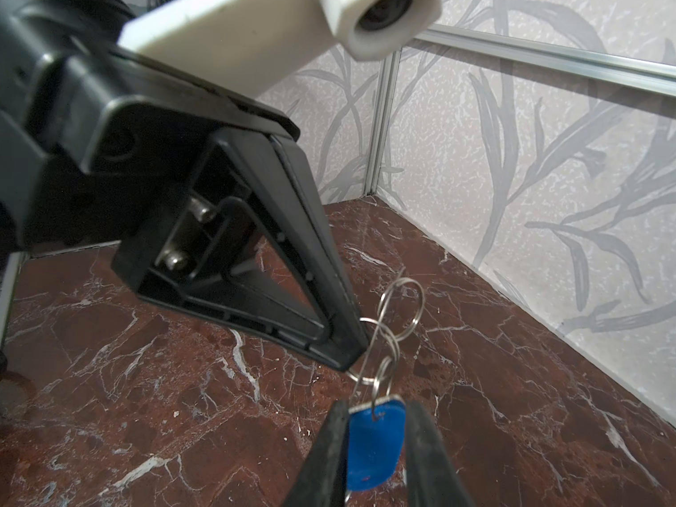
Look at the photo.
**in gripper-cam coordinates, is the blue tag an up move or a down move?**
Down from the camera's view.

